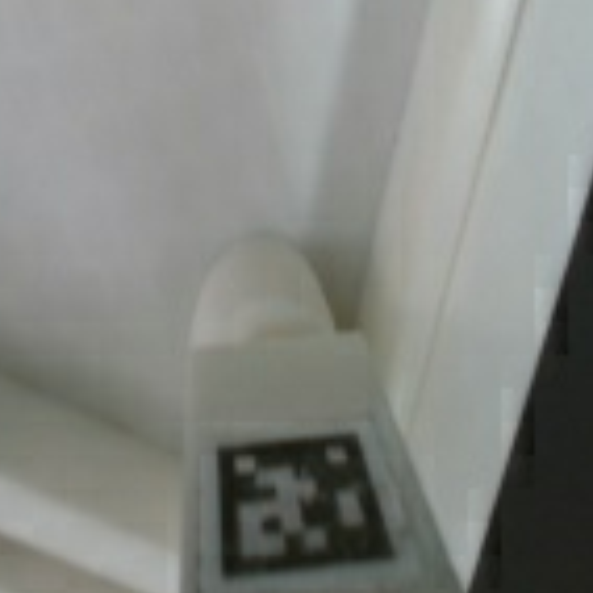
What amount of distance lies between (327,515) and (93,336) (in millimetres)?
88

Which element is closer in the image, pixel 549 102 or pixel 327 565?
pixel 327 565

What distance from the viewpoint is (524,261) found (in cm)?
12.8

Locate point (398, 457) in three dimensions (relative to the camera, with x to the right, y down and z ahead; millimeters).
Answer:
(13, 12, 85)

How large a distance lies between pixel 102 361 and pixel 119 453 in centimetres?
1.3

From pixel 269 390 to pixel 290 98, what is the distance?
5.9 cm

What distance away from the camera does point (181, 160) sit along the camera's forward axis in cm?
14.4

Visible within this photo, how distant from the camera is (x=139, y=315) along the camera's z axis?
0.149 m

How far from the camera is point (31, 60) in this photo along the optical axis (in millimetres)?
137

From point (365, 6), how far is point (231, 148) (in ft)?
0.109

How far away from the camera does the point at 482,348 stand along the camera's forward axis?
13.0 cm

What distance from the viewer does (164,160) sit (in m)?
0.144

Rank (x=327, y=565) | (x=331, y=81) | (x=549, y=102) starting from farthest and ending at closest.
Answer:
(x=331, y=81) > (x=549, y=102) > (x=327, y=565)

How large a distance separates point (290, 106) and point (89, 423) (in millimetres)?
61

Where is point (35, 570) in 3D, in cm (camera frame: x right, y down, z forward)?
(-5.2, 3.1, 12.9)

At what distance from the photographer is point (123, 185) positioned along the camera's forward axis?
0.143m

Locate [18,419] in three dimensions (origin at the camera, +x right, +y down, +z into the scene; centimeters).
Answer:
(-5.9, 1.5, 13.9)

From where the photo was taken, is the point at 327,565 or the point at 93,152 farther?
the point at 93,152

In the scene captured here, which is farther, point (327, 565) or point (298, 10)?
point (298, 10)

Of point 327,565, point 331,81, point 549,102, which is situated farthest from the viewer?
point 331,81

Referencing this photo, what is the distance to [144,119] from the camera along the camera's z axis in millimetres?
142

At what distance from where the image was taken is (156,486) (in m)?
0.145

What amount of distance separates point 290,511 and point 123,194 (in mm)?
81
